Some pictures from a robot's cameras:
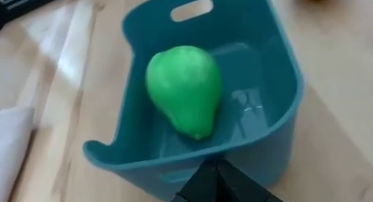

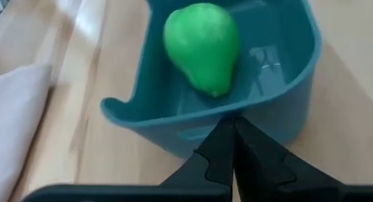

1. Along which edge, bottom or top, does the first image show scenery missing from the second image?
Top.
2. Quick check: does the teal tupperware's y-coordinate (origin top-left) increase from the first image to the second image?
No.
